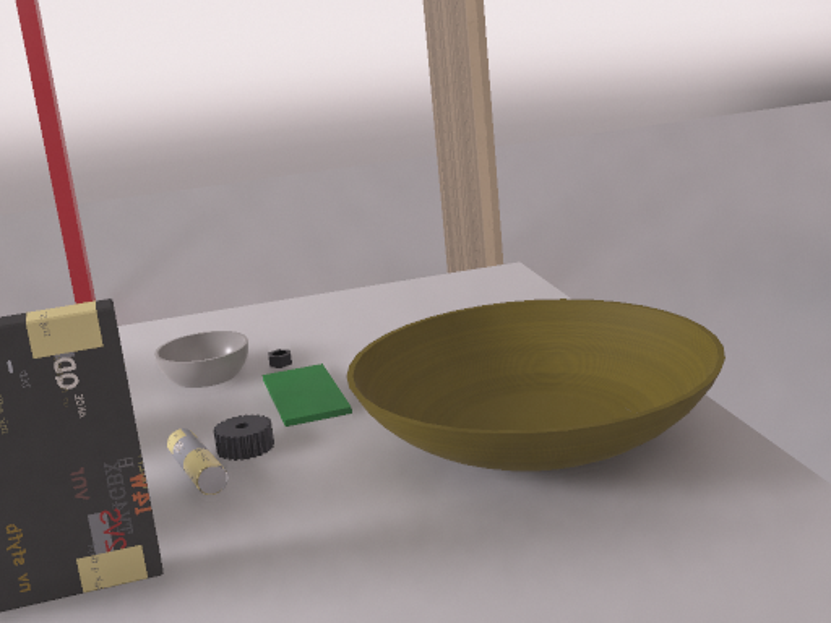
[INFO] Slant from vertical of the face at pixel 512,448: 34 degrees
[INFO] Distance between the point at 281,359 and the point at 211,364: 4.4 cm
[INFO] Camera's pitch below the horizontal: 18 degrees
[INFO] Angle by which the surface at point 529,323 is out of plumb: 36 degrees
